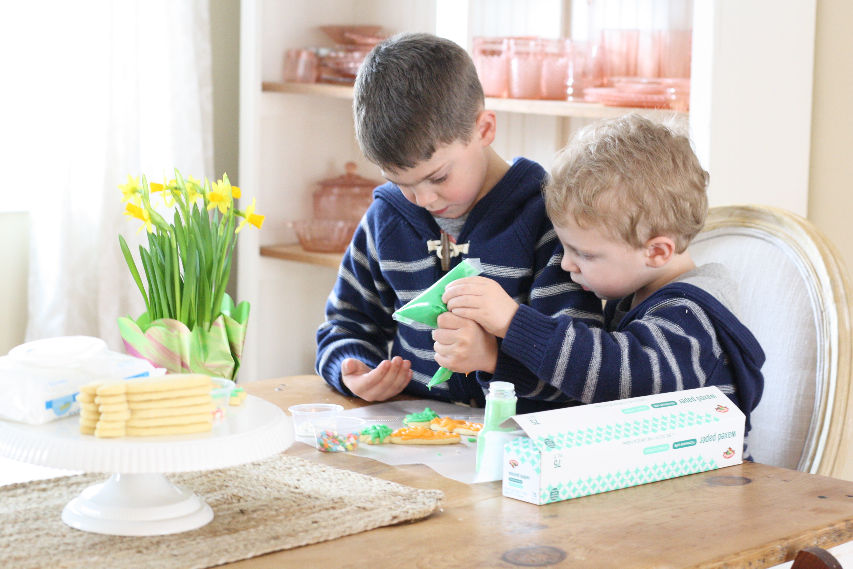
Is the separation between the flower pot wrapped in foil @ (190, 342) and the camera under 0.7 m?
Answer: No.
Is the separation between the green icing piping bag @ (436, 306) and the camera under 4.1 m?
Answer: Yes.
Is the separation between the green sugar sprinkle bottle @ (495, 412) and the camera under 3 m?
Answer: Yes.
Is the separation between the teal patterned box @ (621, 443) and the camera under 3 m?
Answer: Yes.
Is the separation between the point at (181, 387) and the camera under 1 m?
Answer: No.
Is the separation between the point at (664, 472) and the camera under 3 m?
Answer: Yes.
